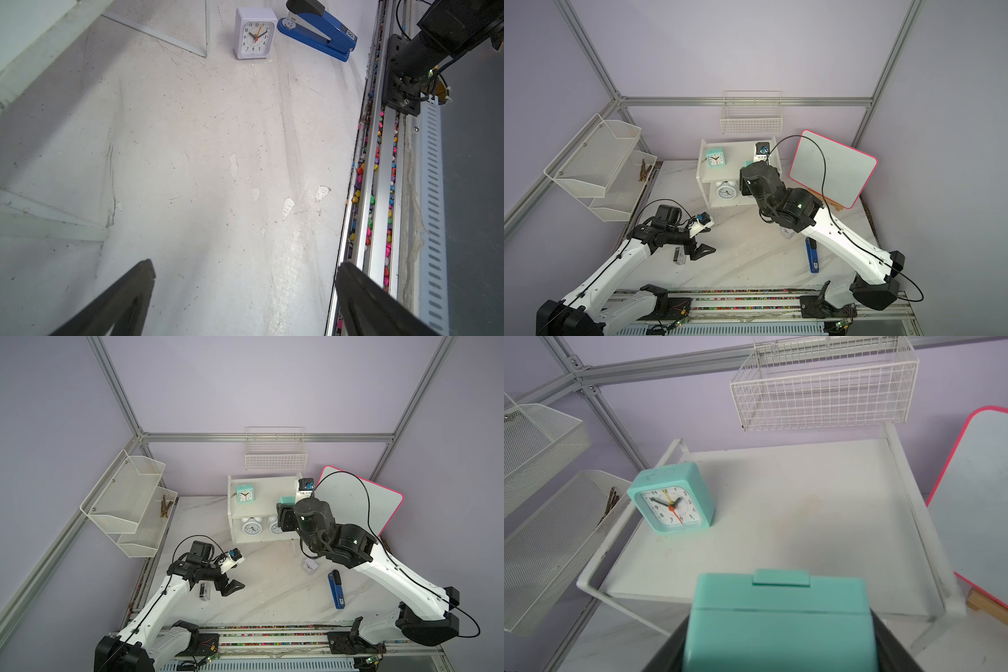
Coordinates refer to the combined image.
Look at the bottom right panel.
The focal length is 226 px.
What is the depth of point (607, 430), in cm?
67.5
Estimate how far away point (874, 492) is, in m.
0.231
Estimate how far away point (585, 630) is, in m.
0.539
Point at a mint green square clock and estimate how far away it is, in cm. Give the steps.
Pixel: (781, 629)
Edges: (688, 628), (874, 635)
Apparent size = sqrt((874 - 688)**2 + (635 - 628)**2) = 186 px
Real size ~ 5.5 cm
Depth = focal length * real size / apparent size = 226 * 5.5 / 186 = 6.7 cm
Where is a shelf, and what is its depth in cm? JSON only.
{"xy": [807, 510], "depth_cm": 23.1}
